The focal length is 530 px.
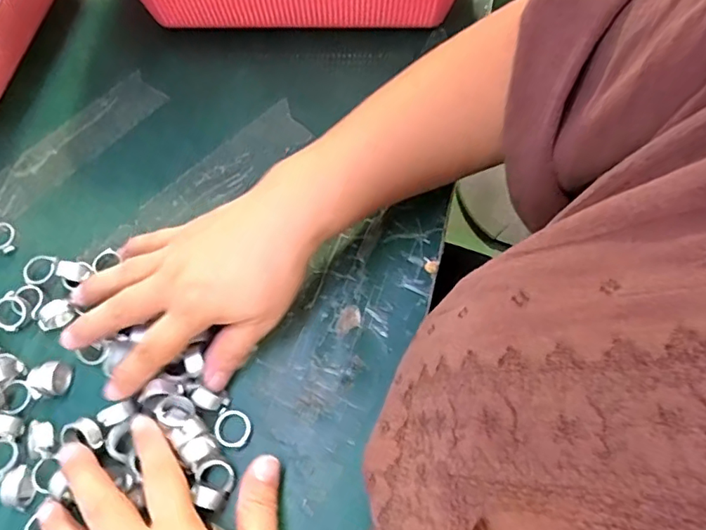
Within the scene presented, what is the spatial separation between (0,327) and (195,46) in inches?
10.41

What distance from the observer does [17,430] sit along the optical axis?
0.30 m

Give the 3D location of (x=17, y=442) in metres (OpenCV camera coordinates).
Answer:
(-0.199, 0.106, 0.306)

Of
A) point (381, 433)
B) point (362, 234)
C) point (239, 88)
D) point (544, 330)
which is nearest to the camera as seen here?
point (544, 330)

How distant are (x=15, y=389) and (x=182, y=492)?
5.41 inches

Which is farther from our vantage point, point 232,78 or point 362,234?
point 232,78

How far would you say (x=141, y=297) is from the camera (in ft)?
0.99

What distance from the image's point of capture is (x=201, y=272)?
29.1cm

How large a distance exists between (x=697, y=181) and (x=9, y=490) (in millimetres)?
358

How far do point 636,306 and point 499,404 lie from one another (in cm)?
6.0

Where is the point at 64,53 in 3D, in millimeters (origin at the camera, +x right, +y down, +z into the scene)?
(-241, -176, 432)

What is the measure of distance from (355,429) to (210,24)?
0.34 metres

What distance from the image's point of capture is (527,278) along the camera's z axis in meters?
0.22

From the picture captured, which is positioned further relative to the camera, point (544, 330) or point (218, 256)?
point (218, 256)

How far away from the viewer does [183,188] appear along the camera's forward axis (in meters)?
0.39

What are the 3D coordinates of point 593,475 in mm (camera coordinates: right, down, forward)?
(79, 69, 178)

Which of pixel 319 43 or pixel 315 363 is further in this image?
pixel 319 43

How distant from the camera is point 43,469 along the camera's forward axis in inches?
12.09

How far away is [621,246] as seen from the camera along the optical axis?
7.93 inches

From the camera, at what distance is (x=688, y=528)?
158 mm

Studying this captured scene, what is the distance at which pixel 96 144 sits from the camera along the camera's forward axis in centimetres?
39.8

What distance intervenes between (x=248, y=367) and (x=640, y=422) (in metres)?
0.23

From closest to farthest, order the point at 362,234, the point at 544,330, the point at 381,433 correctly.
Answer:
the point at 544,330 < the point at 381,433 < the point at 362,234
